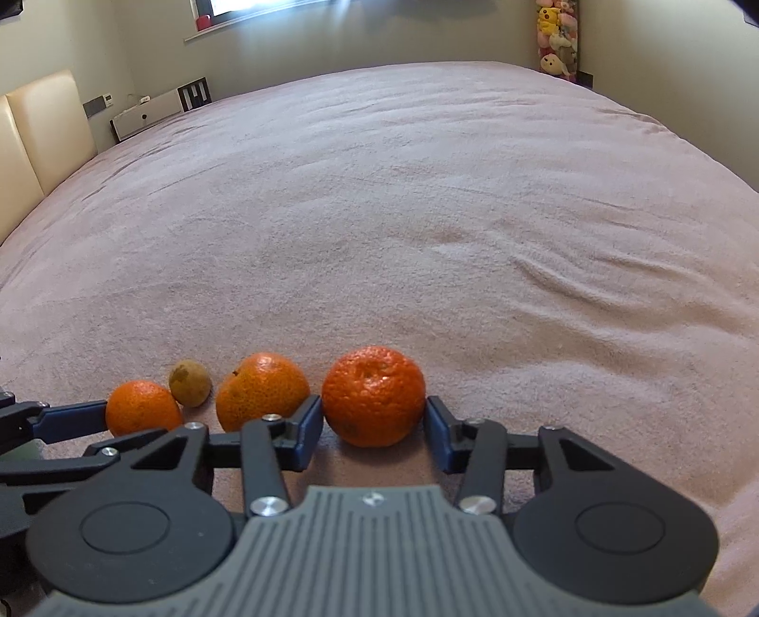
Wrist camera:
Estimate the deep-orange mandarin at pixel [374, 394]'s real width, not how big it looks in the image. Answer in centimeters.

4.1 cm

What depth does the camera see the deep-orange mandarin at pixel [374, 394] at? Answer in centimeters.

12.9 cm.

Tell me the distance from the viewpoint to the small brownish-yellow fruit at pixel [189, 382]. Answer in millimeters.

182 mm.

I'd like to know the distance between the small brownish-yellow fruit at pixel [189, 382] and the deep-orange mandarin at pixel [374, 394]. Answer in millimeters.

Approximately 119 mm.

